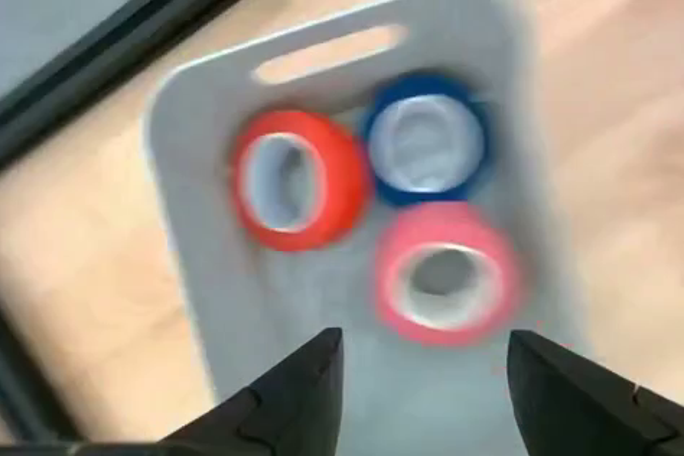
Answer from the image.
Q1. Shove the red tape roll at (299, 186) toward the blue tape roll at (427, 156): does it go right or left in this picture?
A1. right

Q2. In the unaltered camera image, is the red tape roll at (299, 186) to the left or right of the gripper?
A2. left

